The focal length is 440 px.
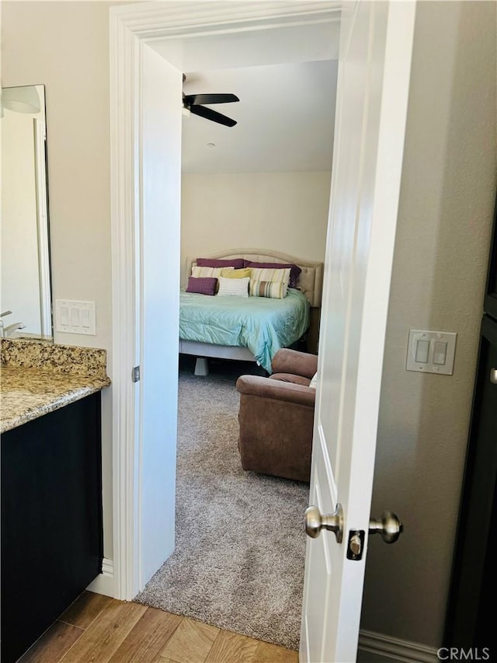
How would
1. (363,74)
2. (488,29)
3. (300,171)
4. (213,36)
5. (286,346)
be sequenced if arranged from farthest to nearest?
(300,171) > (286,346) > (213,36) > (488,29) > (363,74)

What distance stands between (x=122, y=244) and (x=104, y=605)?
139 cm

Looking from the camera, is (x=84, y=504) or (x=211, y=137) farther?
(x=211, y=137)

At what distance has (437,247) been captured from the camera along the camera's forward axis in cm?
121

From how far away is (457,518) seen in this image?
1.30 meters

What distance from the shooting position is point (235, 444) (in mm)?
3139

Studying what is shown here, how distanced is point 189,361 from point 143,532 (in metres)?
3.47

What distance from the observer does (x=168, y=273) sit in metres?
1.78

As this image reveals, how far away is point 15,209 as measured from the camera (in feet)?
5.39

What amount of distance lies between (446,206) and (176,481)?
7.11 ft

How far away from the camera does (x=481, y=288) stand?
47.2 inches

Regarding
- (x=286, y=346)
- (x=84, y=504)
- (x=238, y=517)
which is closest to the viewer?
(x=84, y=504)

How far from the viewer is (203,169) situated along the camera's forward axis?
19.8 feet

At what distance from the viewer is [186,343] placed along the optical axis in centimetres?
455

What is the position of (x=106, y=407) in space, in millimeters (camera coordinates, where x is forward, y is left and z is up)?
(1649, 540, -288)

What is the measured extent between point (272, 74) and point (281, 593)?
3.53m

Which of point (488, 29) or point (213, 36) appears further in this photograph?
point (213, 36)

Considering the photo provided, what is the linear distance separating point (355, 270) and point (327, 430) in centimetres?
45

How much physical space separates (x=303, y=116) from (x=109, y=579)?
414 centimetres

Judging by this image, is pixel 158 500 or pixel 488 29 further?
pixel 158 500

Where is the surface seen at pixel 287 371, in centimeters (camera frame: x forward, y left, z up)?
(323, -29, -29)

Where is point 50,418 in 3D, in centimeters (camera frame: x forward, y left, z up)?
(139, 63, -28)

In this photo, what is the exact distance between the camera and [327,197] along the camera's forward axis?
562 centimetres
